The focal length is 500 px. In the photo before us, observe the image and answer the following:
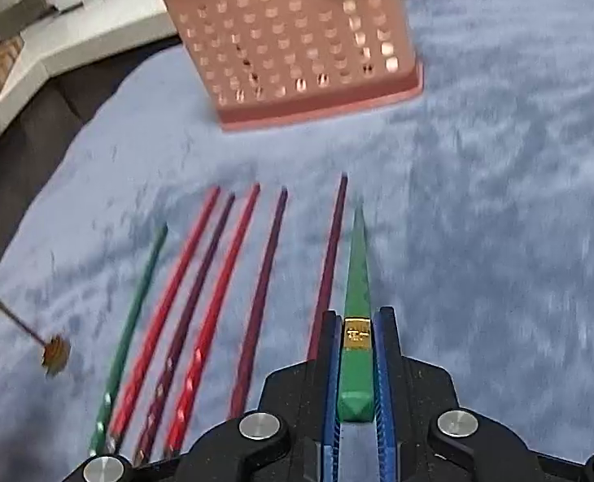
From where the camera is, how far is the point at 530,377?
0.676 ft

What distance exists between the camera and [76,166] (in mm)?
511

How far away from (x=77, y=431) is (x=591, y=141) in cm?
37.0

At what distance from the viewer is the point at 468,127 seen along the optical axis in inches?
12.87

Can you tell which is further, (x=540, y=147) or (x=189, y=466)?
(x=540, y=147)

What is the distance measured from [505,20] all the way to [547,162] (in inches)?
8.78

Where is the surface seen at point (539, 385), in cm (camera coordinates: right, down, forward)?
(10.7, 6.7, 20.1)

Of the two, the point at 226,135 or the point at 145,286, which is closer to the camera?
the point at 145,286

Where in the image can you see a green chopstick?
[356, 275]

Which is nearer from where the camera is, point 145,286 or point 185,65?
point 145,286

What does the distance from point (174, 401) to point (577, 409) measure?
208mm

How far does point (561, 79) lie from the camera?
0.329m

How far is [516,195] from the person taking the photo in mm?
272

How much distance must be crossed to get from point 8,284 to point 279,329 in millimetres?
286

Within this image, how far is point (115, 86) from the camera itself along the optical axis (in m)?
0.764

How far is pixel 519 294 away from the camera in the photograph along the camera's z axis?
234 millimetres

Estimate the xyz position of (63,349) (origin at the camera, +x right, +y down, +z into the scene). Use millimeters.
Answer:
(-162, 76, 317)

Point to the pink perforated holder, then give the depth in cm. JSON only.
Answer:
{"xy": [291, 39], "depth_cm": 36.2}

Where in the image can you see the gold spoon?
(32, 332)

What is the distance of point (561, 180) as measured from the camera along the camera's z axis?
0.265 m
